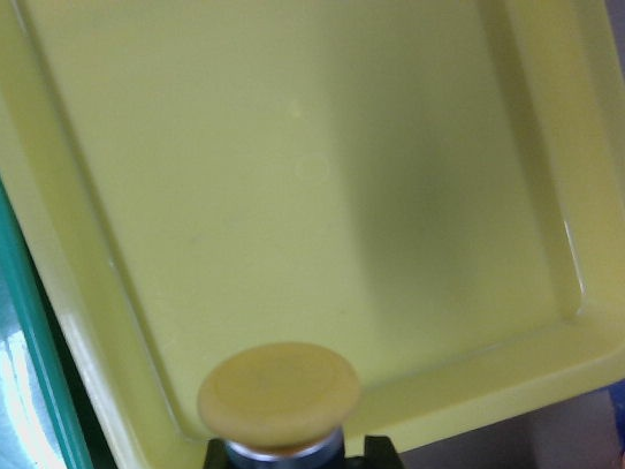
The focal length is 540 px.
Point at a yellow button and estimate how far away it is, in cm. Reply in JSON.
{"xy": [277, 396], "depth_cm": 13.5}
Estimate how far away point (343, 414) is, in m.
0.13
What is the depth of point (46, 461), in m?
0.28
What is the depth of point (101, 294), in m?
0.25
